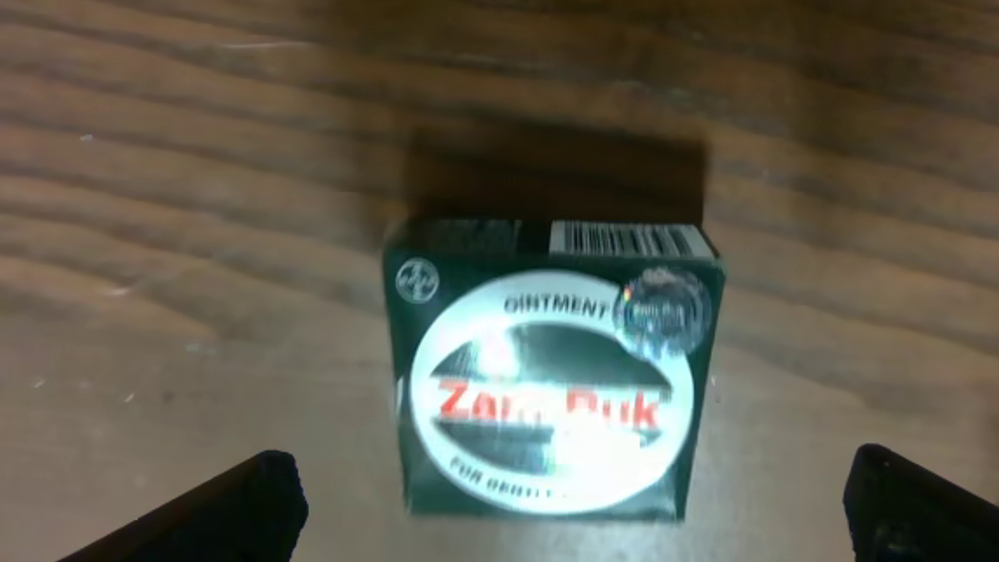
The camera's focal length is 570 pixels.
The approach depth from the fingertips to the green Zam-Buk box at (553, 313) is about 2.0 cm.
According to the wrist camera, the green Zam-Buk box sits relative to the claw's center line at 2.1 cm up.
